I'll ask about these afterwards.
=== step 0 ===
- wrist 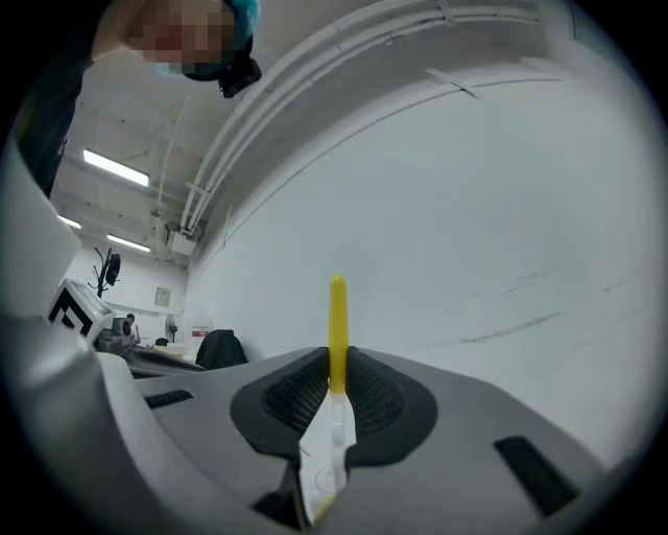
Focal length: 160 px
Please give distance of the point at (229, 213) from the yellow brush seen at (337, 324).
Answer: 243 cm
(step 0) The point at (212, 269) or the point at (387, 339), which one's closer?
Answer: the point at (387, 339)
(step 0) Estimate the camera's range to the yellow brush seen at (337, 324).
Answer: 10 cm
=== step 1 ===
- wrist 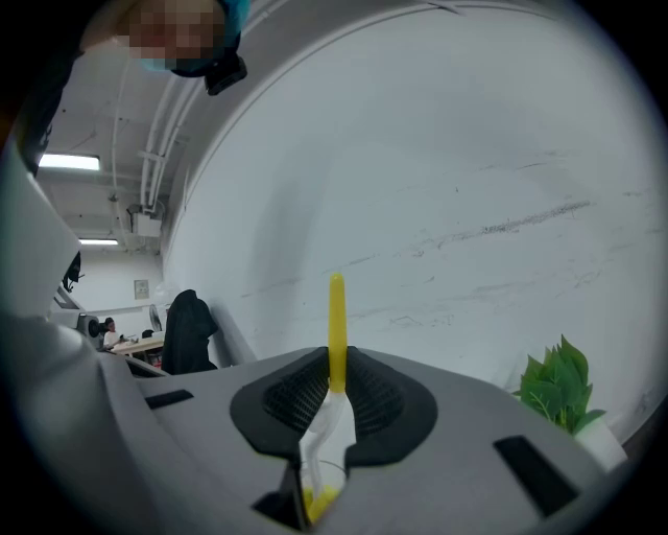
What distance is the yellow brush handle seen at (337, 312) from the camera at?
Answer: 11 cm
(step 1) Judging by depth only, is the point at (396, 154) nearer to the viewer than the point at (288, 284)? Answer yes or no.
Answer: yes
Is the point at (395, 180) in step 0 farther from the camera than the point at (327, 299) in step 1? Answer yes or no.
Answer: yes
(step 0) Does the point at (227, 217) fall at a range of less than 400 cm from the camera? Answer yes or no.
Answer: yes
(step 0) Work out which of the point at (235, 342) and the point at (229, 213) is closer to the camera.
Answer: the point at (235, 342)
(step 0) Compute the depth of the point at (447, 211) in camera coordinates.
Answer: 43 cm
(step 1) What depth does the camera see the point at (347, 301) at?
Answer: 34 cm
